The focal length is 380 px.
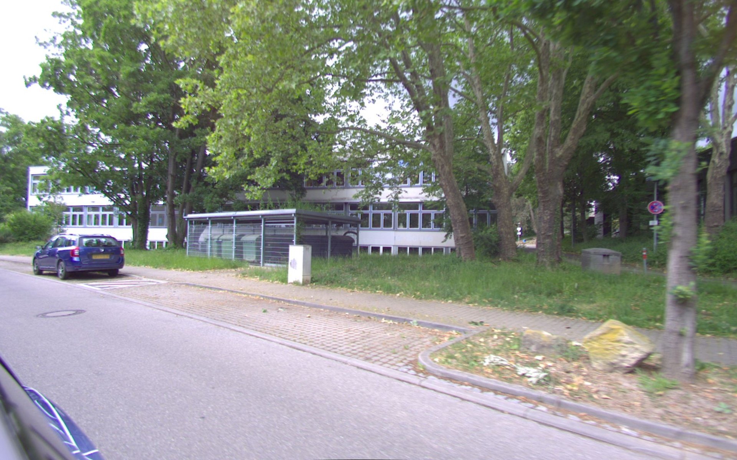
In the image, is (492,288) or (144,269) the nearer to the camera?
(492,288)

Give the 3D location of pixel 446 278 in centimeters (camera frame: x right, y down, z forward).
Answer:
(231, 131, 1049)

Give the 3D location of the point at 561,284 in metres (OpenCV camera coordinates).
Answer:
(4.68, 1.28, 8.99)

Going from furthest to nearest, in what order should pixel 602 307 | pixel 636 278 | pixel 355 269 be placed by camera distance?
1. pixel 355 269
2. pixel 636 278
3. pixel 602 307

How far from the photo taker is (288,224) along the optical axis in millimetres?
19743

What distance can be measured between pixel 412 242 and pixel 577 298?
25887 mm

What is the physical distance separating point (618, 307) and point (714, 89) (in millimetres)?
4611

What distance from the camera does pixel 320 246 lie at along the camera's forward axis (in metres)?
17.0

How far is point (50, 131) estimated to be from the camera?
72.1 feet

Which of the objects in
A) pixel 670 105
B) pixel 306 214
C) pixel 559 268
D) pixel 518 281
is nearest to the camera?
pixel 670 105

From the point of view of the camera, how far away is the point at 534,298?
8.30 metres

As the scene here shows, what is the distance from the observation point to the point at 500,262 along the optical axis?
15998 mm

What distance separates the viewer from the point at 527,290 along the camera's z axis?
8.98m

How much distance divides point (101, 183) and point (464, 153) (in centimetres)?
2559

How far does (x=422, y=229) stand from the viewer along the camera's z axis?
112 ft

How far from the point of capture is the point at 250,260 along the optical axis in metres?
17.8

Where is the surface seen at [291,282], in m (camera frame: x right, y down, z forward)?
(-2.00, 1.47, 10.82)

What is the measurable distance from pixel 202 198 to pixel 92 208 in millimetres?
29141

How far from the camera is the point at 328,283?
10.8m

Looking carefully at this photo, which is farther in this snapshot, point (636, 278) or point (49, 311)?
point (636, 278)

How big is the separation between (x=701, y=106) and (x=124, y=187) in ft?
121

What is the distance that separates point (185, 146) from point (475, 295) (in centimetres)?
2154

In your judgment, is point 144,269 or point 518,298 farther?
point 144,269
